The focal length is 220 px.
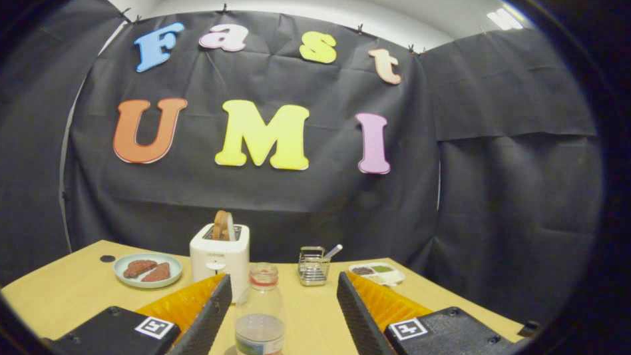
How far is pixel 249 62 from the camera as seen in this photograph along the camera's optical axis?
2.597 feet

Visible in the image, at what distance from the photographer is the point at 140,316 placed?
0.052 m

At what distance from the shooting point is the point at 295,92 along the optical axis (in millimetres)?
842

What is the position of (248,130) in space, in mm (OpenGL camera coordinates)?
(-240, 203, -757)

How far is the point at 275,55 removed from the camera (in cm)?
83.3

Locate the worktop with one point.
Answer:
[52,299]

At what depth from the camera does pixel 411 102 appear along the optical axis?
40.02 inches

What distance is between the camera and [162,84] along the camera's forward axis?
2.176 ft

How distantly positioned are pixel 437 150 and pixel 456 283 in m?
0.771

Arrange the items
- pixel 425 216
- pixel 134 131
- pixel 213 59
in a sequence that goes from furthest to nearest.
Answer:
1. pixel 425 216
2. pixel 213 59
3. pixel 134 131

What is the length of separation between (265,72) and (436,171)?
95.8 cm

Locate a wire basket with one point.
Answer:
[313, 266]

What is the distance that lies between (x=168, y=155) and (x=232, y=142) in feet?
0.812

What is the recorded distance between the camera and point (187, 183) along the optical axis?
662mm

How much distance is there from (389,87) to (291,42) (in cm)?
54.9

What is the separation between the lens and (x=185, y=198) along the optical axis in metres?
0.654

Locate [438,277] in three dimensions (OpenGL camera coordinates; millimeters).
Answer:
(653, -552, -867)

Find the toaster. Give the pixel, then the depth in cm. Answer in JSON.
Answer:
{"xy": [219, 255], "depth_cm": 36.4}

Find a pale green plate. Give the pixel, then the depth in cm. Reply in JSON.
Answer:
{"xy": [148, 271], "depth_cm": 40.4}

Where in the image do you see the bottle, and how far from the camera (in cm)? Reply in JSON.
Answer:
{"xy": [259, 325], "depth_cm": 16.3}

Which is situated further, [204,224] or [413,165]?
[413,165]

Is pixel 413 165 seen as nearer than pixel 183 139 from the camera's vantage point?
No
